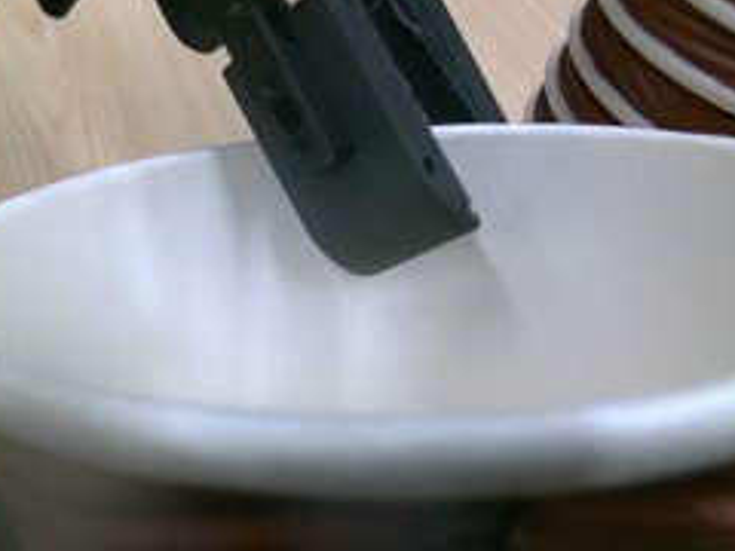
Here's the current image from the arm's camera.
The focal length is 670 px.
Find the real distance, not the image one, between the point at (10, 74) and the point at (381, 224). (in centimetres)
27.2 centimeters
From where this photo was taken, how far away is the point at (381, 224)? (in centimetres)
9.4 centimeters
How big is the depth gap between the point at (215, 105) and the point at (264, 1)? (in centimetres)
22.1 centimeters
the depth at the point at (332, 16)? (in centimetres)
8.9 centimeters
is the camera less than 50 centimeters away from the point at (145, 90)
Yes
